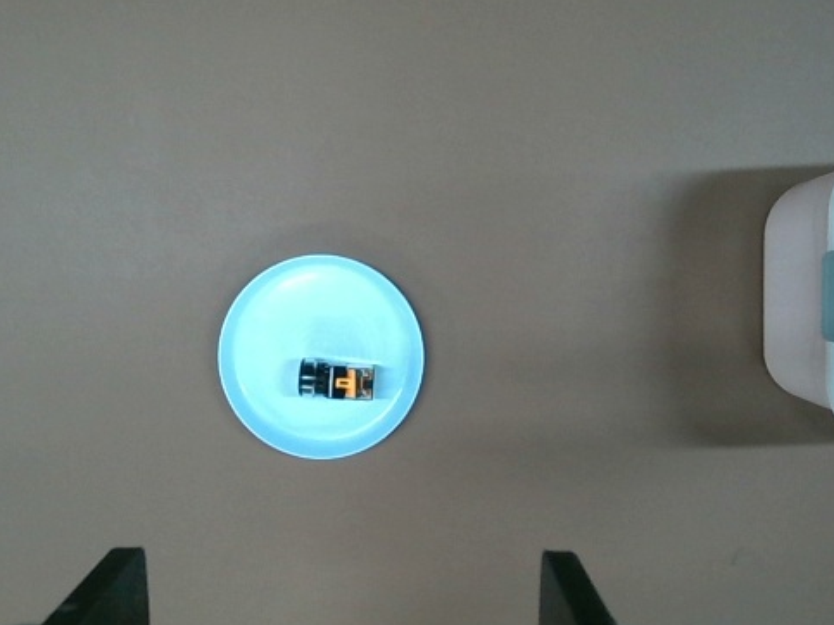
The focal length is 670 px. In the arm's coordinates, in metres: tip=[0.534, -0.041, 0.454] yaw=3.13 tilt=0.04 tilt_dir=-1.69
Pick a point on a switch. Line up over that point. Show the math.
Switch: pixel (341, 380)
Going straight down, the gripper lands at: (373, 382)
Error right in the image ≈ -0.028 m
Error up in the image ≈ 0.004 m
Image right, in the arm's axes = (cos(yaw), sin(yaw)) = (cos(3.13), sin(3.13)) = (-1.000, 0.012)
Image up, in the arm's axes = (-sin(yaw), cos(yaw)) = (-0.012, -1.000)
Move = error right · image right + error up · image up = -0.028 · (-1.000, 0.012) + 0.004 · (-0.012, -1.000) = (0.028, -0.004) m
New position = tip + move = (0.534, -0.041) + (0.028, -0.004) = (0.562, -0.045) m
Length of the move = √(0.028² + (-0.004)²) = 0.028 m
Lined up already (within 0.02 m)? 0.028 ≥ 0.02, so no
